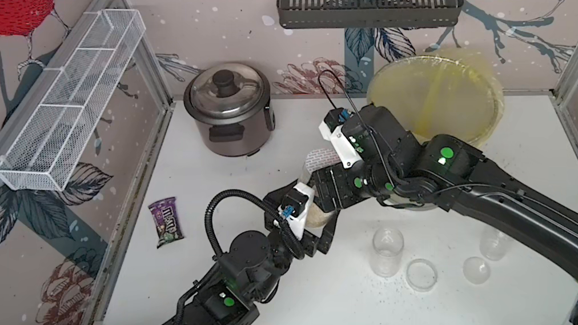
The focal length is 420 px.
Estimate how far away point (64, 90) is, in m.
0.788
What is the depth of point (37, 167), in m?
0.699
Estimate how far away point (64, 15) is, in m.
0.860
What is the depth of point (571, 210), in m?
0.471
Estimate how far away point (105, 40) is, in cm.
92.7
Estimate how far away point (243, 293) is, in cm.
59.4
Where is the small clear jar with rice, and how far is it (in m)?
(388, 241), 0.848 m
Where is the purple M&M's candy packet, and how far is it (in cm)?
(168, 228), 95.0 cm
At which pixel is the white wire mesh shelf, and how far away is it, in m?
(42, 156), 0.711 m
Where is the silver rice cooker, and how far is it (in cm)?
(228, 103), 99.4 cm
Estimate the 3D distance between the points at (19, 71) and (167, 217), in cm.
41.5
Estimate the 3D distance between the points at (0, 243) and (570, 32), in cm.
133.1
